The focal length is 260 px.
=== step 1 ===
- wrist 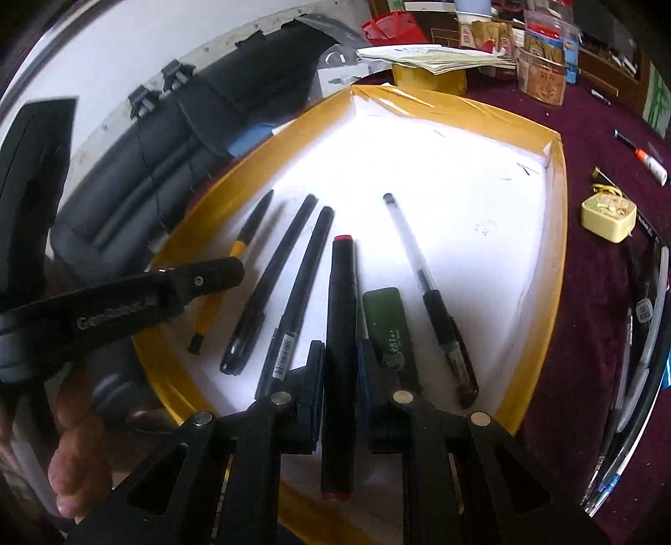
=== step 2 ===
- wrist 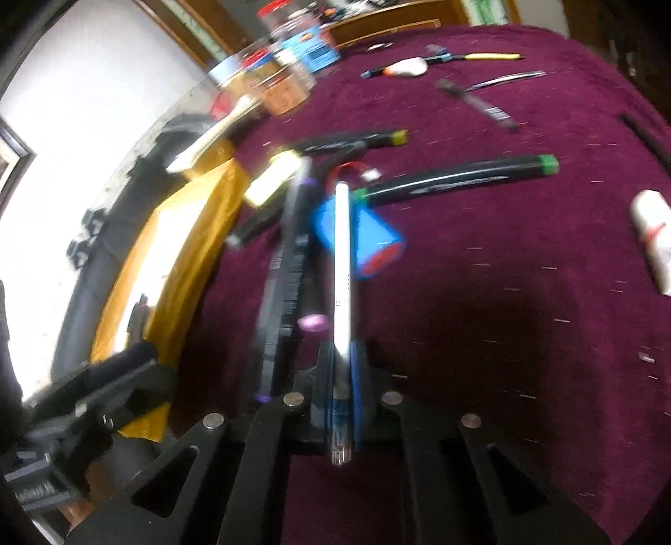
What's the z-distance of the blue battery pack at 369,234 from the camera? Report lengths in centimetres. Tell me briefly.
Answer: I'd say 14.8 centimeters.
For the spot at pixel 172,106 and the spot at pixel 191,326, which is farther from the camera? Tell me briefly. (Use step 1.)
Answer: I think the spot at pixel 172,106.
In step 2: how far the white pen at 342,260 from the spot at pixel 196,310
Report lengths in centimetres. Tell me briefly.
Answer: 16.6 centimeters or so.
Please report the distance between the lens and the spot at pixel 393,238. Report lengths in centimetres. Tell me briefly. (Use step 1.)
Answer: Close to 15.8 centimeters.
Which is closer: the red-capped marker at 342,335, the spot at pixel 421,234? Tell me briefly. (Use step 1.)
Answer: The nearer one is the red-capped marker at 342,335.
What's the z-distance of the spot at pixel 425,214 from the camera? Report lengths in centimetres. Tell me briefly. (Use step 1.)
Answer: Roughly 16.2 centimeters.
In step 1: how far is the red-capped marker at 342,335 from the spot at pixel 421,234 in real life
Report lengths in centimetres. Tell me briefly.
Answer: ~8.3 centimeters
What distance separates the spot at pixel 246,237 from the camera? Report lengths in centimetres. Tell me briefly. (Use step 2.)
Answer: The camera is 16.9 centimeters from the spot at pixel 246,237.
